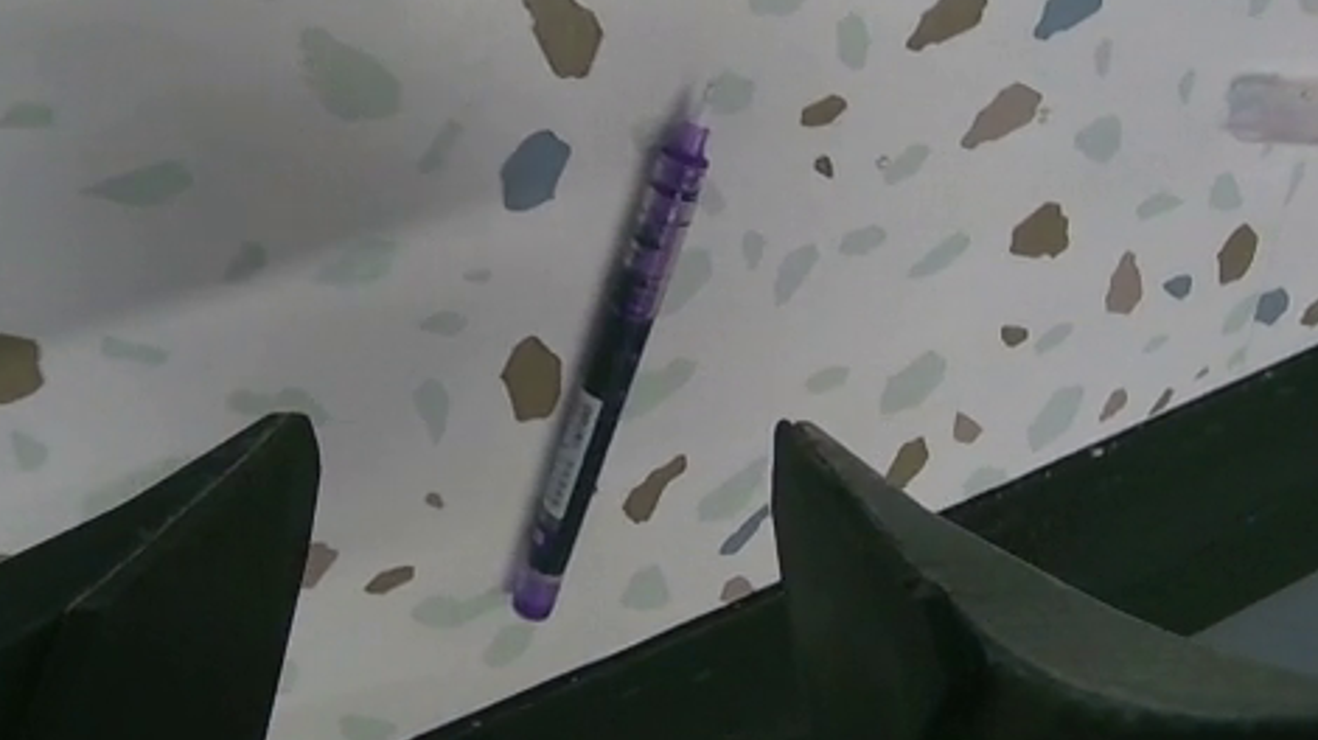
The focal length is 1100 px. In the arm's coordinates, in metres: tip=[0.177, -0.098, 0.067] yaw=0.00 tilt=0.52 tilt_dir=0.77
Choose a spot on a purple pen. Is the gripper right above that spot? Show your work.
Purple pen: at (680, 163)
Spot straight below the gripper: (429, 246)
Error right in the image ≈ 0.046 m
Error up in the image ≈ 0.011 m
Image right, in the arm's axes = (cos(yaw), sin(yaw)) = (cos(0.00), sin(0.00)) = (1.000, 0.000)
Image up, in the arm's axes = (-sin(yaw), cos(yaw)) = (0.000, 1.000)
Move = error right × image right + error up × image up = 0.046 × (1.000, 0.000) + 0.011 × (0.000, 1.000) = (0.046, 0.011) m
Goal = tip + move = (0.177, -0.098) + (0.046, 0.011) = (0.223, -0.087) m
Length of the move = √(0.046² + 0.011²) = 0.047 m
Lined up (within 0.02 m)? 0.047 ≥ 0.02, so no
